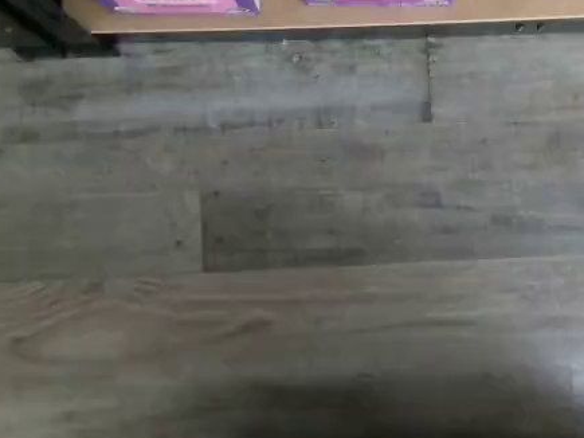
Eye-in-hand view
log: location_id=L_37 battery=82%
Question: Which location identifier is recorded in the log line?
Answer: L_37

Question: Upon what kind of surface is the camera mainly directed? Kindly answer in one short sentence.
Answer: The camera is mainly directed at a grey-brown surface of wood-look planks.

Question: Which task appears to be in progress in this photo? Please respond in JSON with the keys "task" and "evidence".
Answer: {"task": "unclear", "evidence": "No object is being handled in view; the camera mostly faces bare wood-look planks."}

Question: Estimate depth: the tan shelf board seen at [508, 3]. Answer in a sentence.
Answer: The camera is 76 centimetres from the tan shelf board seen at [508, 3].

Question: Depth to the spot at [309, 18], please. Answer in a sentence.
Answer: The depth is 77 centimetres.

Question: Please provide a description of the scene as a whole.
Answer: Most of the view is filled by grey-brown planks with visible grain and seams. Along the top edge runs a tan board with a dark frame, on which parts of two purple and pink items can be seen. The lower part of the image is shadowed, with a brighter patch near the right edge.

